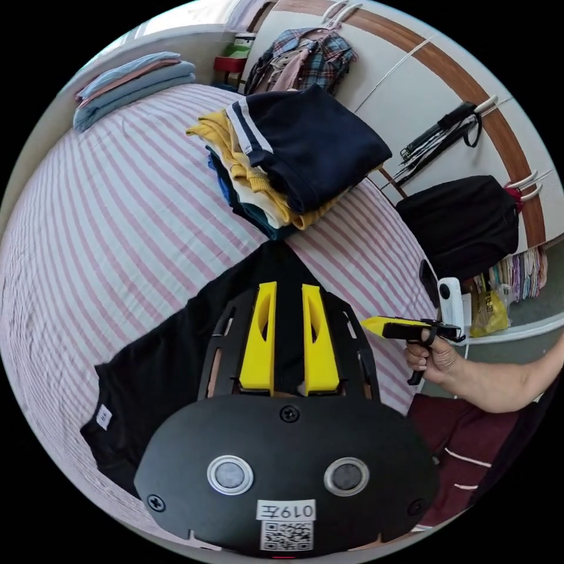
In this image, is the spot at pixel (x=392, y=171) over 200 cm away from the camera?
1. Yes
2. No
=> 2
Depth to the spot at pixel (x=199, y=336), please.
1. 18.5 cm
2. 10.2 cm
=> 1
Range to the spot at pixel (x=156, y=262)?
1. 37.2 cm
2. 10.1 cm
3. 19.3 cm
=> 3
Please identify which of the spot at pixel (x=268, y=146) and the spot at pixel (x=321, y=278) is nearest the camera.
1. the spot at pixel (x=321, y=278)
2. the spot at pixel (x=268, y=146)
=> 2
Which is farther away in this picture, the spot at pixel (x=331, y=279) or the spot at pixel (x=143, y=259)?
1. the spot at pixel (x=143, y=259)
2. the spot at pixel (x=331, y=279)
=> 2
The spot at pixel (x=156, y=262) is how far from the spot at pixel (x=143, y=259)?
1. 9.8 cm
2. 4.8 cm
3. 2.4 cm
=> 3
